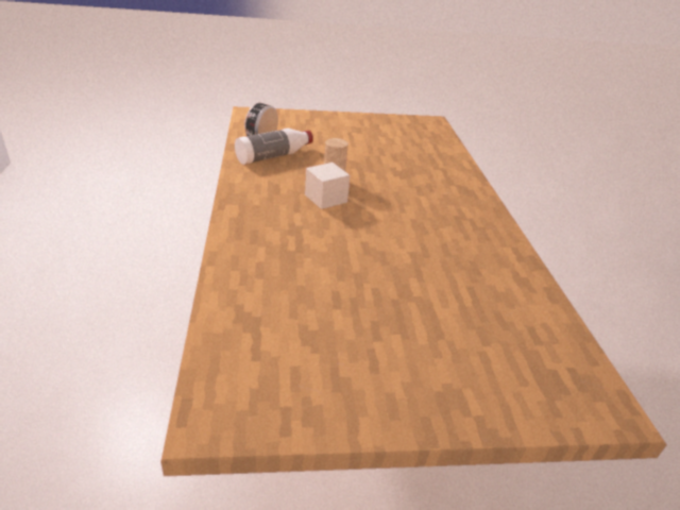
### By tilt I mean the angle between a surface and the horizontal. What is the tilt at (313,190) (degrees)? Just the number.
90

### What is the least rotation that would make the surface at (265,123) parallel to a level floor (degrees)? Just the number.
89

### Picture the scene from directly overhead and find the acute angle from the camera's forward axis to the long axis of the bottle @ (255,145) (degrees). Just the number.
50

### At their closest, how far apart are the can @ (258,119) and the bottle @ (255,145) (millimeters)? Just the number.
15

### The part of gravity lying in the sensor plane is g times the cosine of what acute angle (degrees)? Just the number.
35

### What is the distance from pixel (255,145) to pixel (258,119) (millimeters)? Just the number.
81

